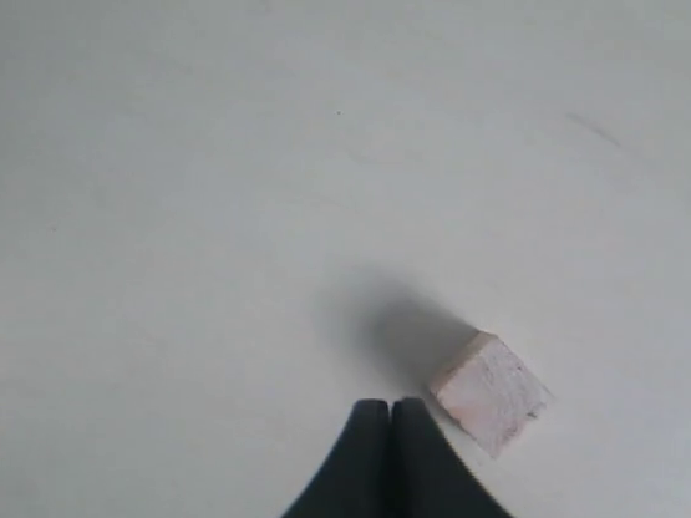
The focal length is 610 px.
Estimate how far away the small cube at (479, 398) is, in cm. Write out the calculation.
Real size: about 3.9 cm
Edges: (456, 422), (519, 359)
Size in the image = sqrt((519 - 456)^2 + (422 - 359)^2) = 89 px
Distance from the camera = focal length * real size / size in the image = 610 * 3.9 / 89 = 26.7 cm
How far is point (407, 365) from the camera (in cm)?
30.7
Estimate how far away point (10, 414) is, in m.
0.305
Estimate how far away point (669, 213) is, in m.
0.311
